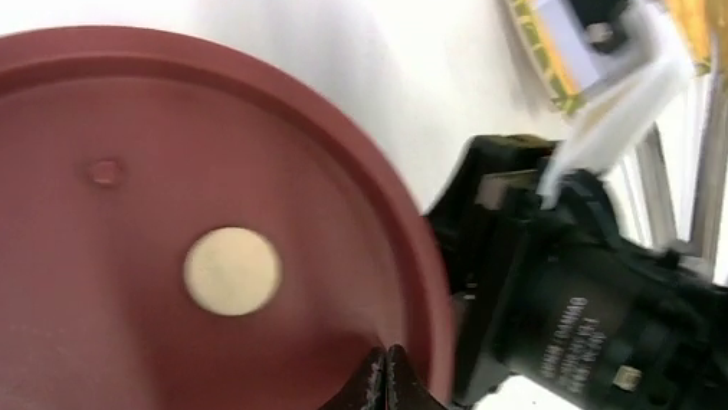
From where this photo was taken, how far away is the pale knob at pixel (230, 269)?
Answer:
143 millimetres.
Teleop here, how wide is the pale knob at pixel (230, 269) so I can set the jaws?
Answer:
24 millimetres.
